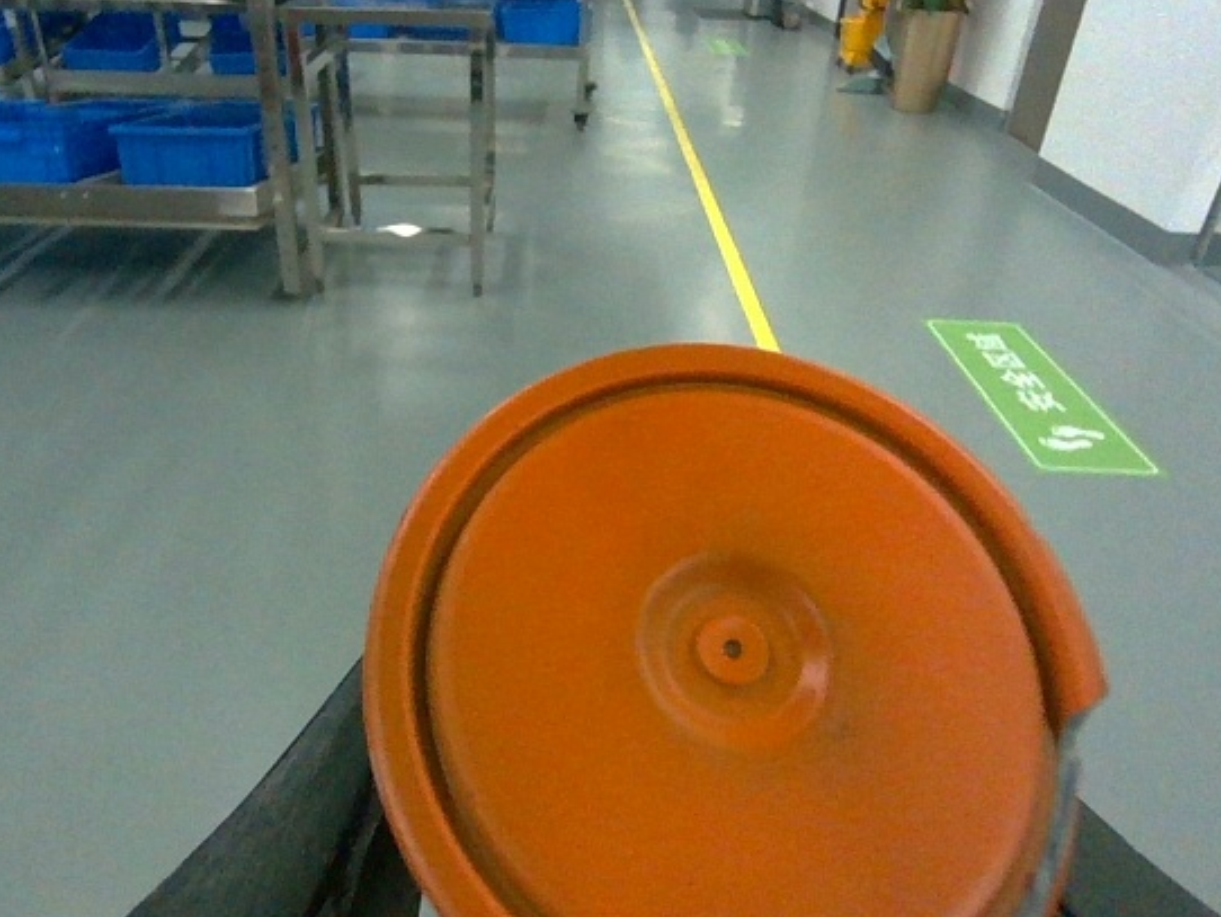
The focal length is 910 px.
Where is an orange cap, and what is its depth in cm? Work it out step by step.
Position in the image: (731, 663)
Endpoints: (368, 640), (1091, 640)
Span in pixels = 1091 − 368 = 723 px
True span ≈ 5.4 cm
Depth = focal length × true span ÷ span in pixels = 910 × 5.4 ÷ 723 = 6.8 cm
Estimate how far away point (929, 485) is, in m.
0.067
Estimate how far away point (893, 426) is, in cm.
6.8
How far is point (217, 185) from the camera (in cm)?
231.3
